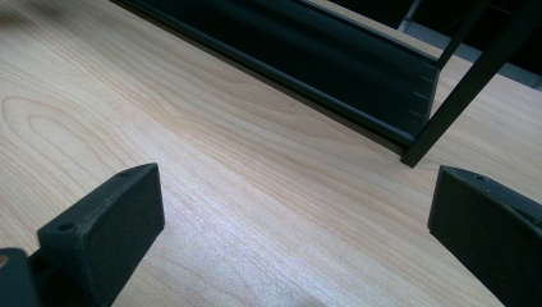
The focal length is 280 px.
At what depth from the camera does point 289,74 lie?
135mm

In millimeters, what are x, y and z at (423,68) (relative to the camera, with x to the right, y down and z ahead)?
(105, -58, 190)

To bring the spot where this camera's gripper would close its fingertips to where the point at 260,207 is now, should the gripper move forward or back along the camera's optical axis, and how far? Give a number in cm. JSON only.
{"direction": "back", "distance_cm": 2.5}

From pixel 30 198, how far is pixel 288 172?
75 millimetres

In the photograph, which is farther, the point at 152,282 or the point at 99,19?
the point at 99,19

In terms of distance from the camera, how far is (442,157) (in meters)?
0.132

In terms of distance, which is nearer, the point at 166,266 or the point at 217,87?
the point at 166,266

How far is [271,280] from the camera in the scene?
2.87 inches

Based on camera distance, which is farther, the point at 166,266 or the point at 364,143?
the point at 364,143

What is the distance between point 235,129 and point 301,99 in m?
0.042

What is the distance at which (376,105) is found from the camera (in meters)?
0.136

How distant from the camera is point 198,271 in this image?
0.070 metres

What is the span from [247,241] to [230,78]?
8.3cm

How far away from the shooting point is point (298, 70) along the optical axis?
14.0 cm

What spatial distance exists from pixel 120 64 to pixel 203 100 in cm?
4.1

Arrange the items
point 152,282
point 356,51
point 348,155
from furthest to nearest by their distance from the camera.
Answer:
point 356,51 → point 348,155 → point 152,282

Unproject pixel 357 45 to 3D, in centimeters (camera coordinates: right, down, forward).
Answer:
(5.9, -7.3, 18.8)

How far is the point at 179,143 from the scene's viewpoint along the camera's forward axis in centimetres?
9.8

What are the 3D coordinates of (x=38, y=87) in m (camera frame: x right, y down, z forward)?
(-0.085, -0.024, 0.101)

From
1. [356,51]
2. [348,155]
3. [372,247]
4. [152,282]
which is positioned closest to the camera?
[152,282]

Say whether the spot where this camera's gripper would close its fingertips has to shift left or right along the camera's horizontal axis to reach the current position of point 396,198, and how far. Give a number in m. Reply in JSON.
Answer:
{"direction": "right", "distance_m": 0.039}

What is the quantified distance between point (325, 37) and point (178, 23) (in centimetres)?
9.3

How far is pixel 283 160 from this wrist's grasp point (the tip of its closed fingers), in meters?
0.010

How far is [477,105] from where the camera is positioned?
187mm

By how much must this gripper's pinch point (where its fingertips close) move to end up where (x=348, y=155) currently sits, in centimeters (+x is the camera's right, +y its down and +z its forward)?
(2.3, -0.6, 0.3)

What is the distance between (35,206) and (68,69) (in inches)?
2.58

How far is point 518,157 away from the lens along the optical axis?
151 mm
